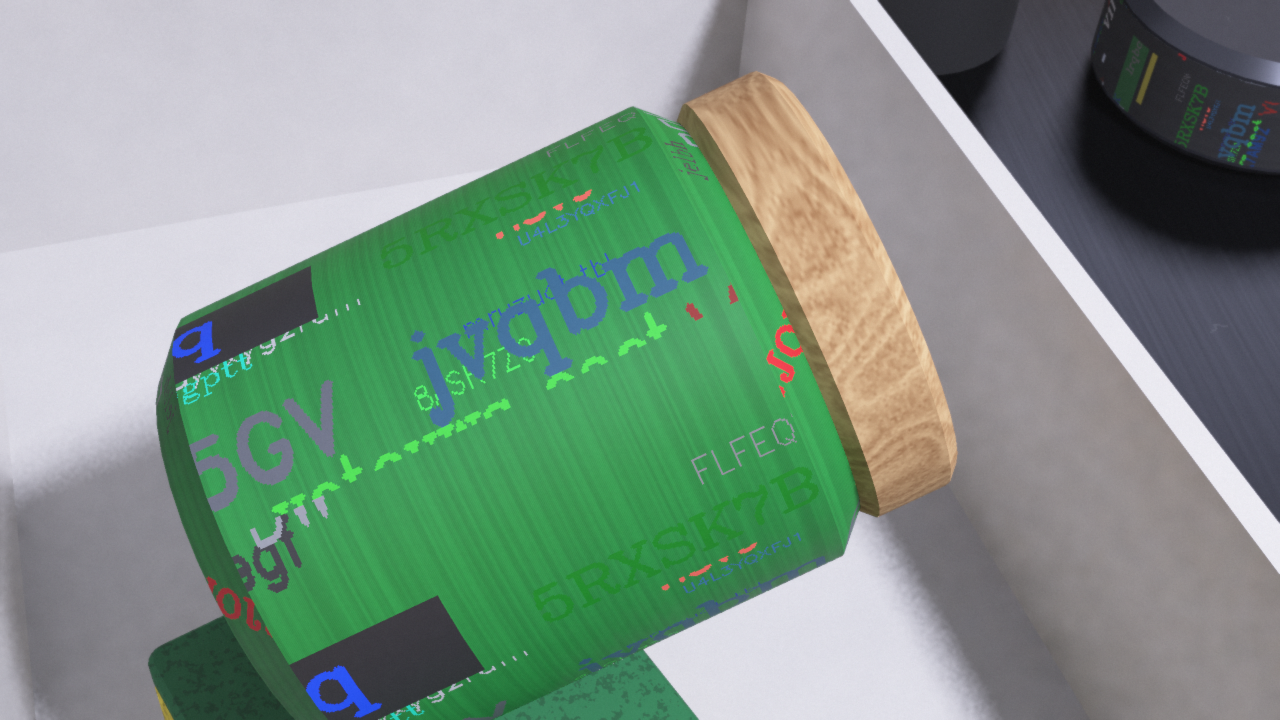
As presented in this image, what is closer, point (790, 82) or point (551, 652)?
point (551, 652)

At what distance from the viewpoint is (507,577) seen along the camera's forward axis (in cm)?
20.1

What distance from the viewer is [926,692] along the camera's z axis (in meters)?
0.305

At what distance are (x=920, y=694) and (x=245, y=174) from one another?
0.200m

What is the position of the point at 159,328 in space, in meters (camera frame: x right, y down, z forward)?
(-0.109, -0.007, 0.360)

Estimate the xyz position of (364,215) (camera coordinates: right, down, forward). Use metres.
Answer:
(-0.068, -0.036, 0.391)

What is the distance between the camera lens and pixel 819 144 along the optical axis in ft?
0.676

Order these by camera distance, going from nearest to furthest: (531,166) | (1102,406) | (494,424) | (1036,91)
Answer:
(494,424) → (531,166) → (1102,406) → (1036,91)

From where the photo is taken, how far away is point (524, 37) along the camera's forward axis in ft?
1.248

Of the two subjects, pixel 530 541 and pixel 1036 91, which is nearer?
pixel 530 541

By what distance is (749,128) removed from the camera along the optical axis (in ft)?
0.689

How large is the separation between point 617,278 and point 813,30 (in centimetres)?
17.9

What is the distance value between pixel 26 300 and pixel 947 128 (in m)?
0.211

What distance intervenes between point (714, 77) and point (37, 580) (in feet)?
0.673

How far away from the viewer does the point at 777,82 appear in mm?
219

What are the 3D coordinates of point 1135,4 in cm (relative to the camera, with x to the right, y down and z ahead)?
(13.3, -9.5, 42.3)

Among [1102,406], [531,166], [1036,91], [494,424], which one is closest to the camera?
[494,424]

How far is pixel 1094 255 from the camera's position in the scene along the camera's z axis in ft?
1.314

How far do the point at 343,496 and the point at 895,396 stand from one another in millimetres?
71

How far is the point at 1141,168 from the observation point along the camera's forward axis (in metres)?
0.426

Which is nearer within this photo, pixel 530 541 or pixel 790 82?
pixel 530 541

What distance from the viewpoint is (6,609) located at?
28.2 cm

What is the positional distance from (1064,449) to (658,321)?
122 millimetres
